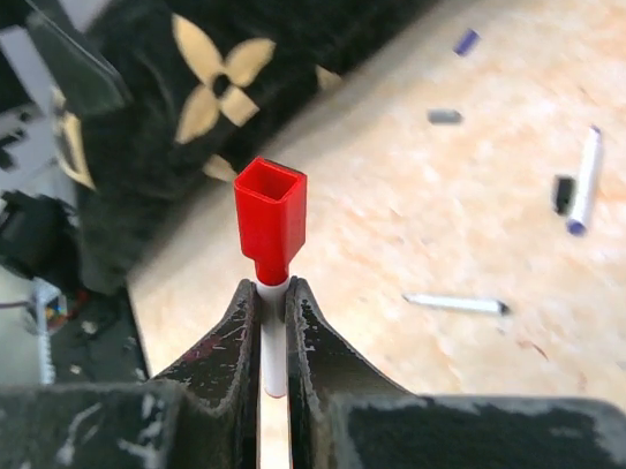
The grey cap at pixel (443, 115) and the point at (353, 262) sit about 19 cm from each other.
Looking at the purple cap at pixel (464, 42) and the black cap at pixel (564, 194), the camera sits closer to the black cap.
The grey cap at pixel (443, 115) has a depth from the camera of 54 cm.
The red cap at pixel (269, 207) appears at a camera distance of 11 cm.
